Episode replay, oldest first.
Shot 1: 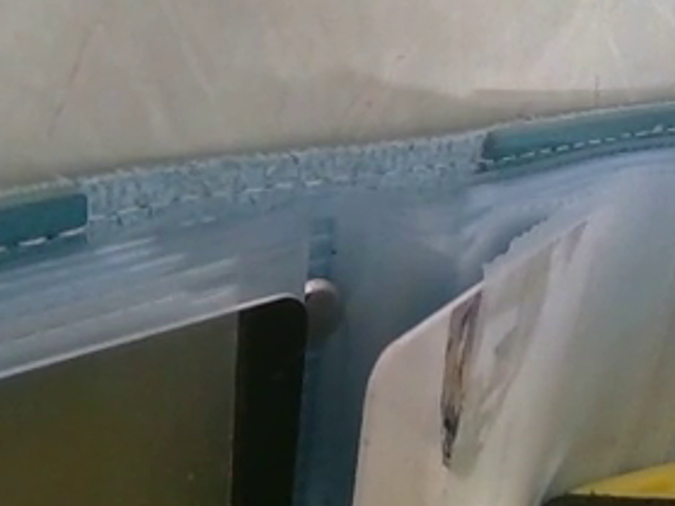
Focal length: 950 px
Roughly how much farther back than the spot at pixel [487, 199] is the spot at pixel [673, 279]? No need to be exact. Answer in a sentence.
It's 30 millimetres deeper.
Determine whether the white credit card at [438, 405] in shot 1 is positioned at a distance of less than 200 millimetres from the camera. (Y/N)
Y
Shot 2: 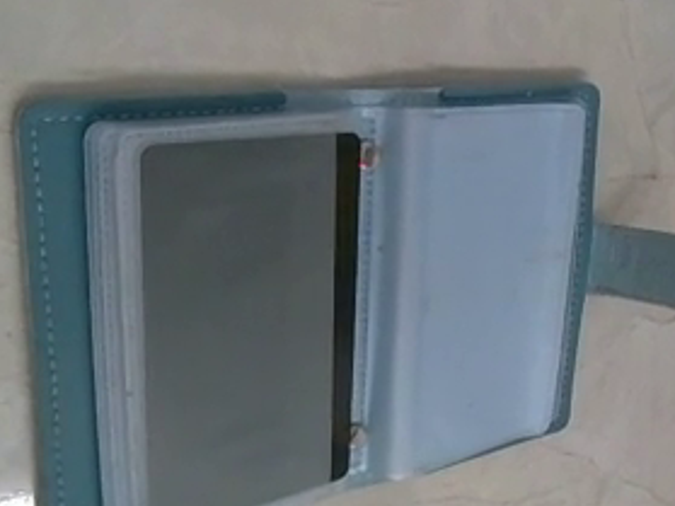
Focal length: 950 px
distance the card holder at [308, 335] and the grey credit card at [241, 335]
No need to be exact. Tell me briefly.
Estimated: 18 millimetres.
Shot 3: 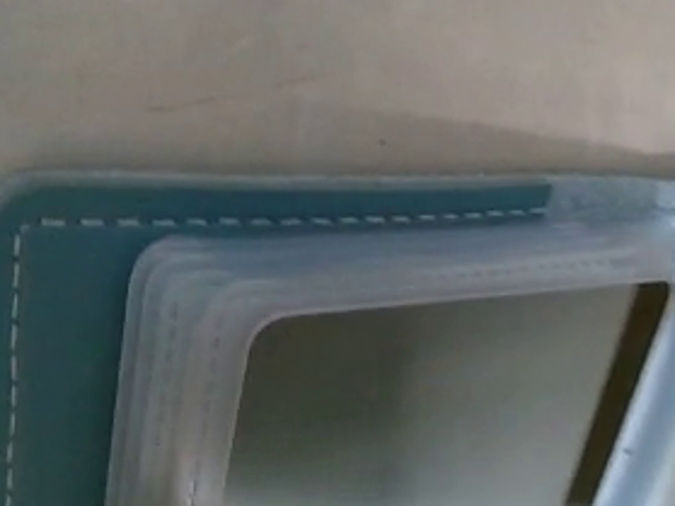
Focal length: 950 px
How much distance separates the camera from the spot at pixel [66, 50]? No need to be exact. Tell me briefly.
77 millimetres or so.
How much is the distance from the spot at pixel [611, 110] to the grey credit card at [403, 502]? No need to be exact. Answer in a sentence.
That's roughly 49 millimetres.
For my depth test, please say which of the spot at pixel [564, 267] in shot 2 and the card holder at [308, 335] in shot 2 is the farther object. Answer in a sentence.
The spot at pixel [564, 267] in shot 2 is further away.
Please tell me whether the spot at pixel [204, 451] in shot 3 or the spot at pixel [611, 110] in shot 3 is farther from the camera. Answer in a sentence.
The spot at pixel [611, 110] in shot 3 is the farther one.
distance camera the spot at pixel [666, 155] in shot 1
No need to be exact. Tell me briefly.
118 millimetres.
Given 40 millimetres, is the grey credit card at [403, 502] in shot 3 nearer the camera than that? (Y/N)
N
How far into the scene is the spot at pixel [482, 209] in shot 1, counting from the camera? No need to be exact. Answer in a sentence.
The spot at pixel [482, 209] in shot 1 sits about 99 millimetres away.
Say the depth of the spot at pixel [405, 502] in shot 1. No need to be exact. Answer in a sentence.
I'd say 93 millimetres.
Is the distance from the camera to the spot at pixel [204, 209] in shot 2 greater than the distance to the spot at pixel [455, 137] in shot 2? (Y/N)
N
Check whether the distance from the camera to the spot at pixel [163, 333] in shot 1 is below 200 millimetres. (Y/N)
Y
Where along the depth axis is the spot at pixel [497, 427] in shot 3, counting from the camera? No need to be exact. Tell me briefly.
Looks like 104 millimetres.
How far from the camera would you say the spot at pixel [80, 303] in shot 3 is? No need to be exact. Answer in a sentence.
Its depth is about 85 millimetres.
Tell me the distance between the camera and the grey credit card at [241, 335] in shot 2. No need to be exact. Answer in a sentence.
It's 208 millimetres away.
